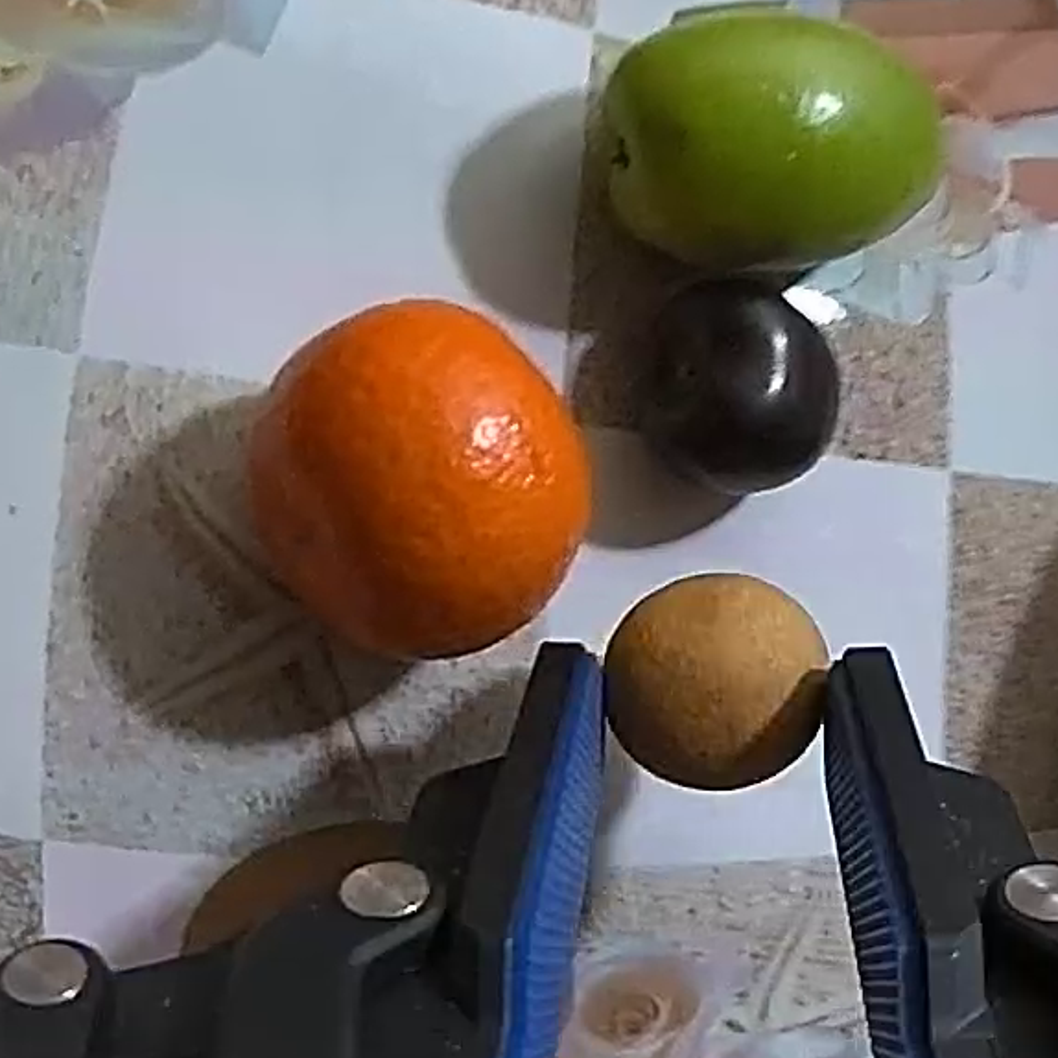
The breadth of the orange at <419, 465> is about 3.8 centimetres.
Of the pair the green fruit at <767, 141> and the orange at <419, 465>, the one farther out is the green fruit.
